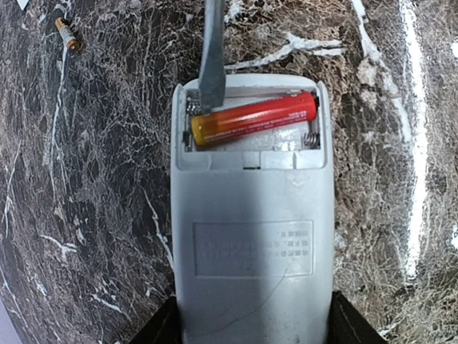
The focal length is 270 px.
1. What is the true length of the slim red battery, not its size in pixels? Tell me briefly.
I'd say 4.3 cm.
